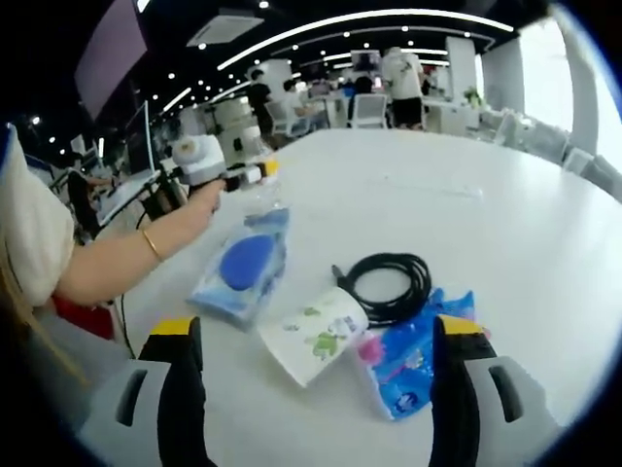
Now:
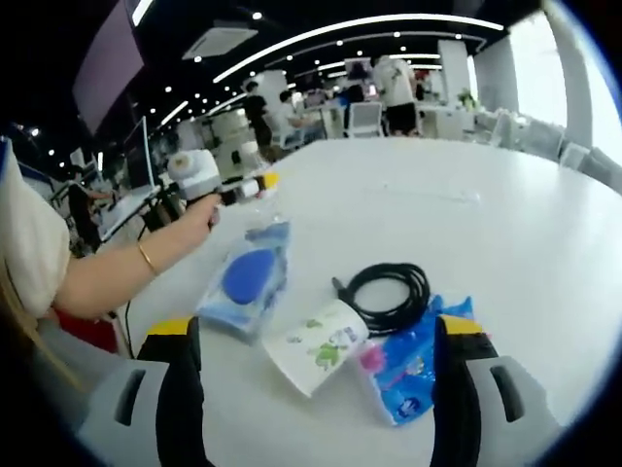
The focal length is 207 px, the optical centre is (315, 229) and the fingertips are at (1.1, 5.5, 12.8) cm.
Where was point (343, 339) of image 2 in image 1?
[343, 329]
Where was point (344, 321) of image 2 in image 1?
[343, 310]
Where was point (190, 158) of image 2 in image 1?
[197, 143]
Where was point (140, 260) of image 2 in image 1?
[145, 246]
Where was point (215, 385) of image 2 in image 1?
[211, 374]
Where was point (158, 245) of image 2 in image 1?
[163, 231]
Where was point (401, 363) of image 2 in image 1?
[400, 356]
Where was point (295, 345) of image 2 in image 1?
[292, 333]
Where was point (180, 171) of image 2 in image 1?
[185, 156]
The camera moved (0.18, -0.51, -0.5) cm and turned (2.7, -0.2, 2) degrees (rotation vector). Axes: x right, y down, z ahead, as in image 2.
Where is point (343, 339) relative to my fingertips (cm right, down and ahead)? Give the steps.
Match in image 1: (343, 329)
Lens distortion: too large to triangulate
Depth by eye ~ 15.1 cm
Right of the camera ~ 2.3 cm
Down from the camera ~ 9.1 cm
From the fingertips = (right, down, depth) - fingertips = (2.3, 9.1, 15.1) - (1.1, 5.5, 12.8) = (1.2, 3.6, 2.3) cm
If I closed now, would that point be between the fingertips? no
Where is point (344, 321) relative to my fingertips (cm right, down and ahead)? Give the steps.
Match in image 1: (343, 310)
Lens distortion: small
With the camera's turn undone = (343, 310) rotated by (-2.7, 0.2, -2) degrees = (347, 320)
Shift in x = 347 - 344 = 3 px, too small to triangulate
Depth by eye ~ 15.9 cm
Right of the camera ~ 2.4 cm
Down from the camera ~ 7.7 cm
From the fingertips = (right, down, depth) - fingertips = (2.4, 7.7, 15.9) - (1.1, 5.5, 12.8) = (1.3, 2.2, 3.1) cm
If I closed now, would that point be between the fingertips? no
